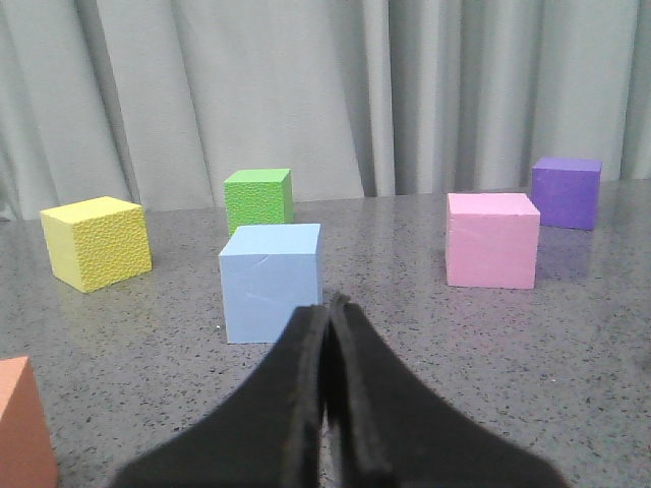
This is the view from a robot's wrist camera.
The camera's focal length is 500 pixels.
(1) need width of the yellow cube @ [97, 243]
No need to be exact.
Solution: 3 inches
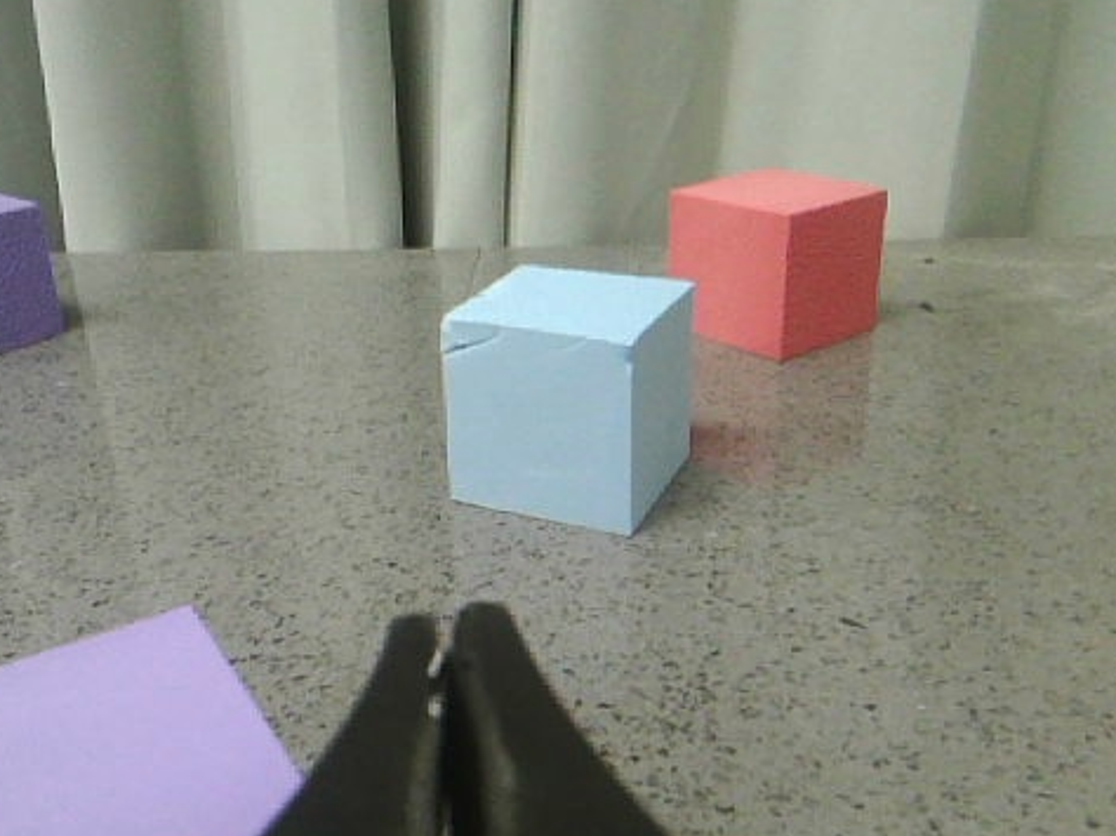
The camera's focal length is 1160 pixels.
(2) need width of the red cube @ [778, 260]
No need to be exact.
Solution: 3 inches
